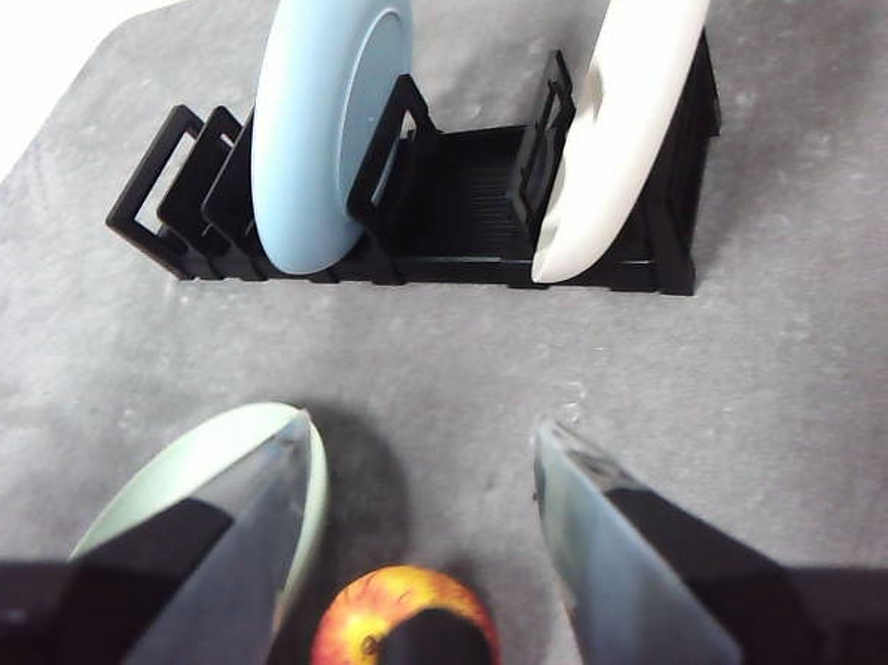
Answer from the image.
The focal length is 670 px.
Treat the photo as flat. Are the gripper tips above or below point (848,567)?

Above.

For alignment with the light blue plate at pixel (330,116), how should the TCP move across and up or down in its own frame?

Left by 4.4 centimetres, up by 4.1 centimetres.

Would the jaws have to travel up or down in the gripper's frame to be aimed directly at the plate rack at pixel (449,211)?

Down.

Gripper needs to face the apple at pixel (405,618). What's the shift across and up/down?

Left by 0.7 centimetres, down by 13.4 centimetres.

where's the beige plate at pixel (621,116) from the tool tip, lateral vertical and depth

Right by 6.8 centimetres, up by 5.0 centimetres, forward by 12.3 centimetres.

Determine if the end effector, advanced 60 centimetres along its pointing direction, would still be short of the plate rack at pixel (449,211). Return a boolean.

False

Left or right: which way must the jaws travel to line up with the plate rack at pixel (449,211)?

Right.

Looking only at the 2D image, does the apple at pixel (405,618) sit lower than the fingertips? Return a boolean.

True.

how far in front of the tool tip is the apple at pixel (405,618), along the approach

8.3 centimetres.

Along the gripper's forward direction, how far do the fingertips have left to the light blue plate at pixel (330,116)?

21.9 centimetres.

